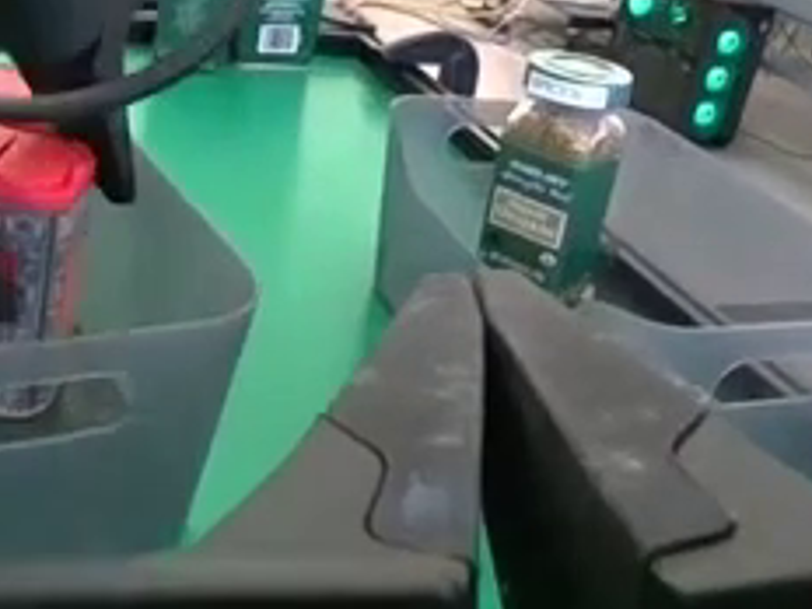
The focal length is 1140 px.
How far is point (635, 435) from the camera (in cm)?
7.1
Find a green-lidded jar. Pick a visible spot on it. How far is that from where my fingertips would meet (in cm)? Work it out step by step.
Where the fingertips would meet: at (458, 337), depth ≈ 10.9 cm
Green-lidded jar: at (558, 173), depth ≈ 48.3 cm
Ahead = object depth - fingertip depth = 48.3 - 10.9 = 37.4 cm
Right of the fingertips ≈ 7.9 cm
Down from the fingertips ≈ -0.6 cm
Straight-line distance = sqrt(ahead^2 + right^2 + down^2) = sqrt(37.4^2 + 7.9^2 + (-0.6)^2) = 38.2 cm
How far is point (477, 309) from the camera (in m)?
0.095
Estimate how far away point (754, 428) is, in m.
0.381
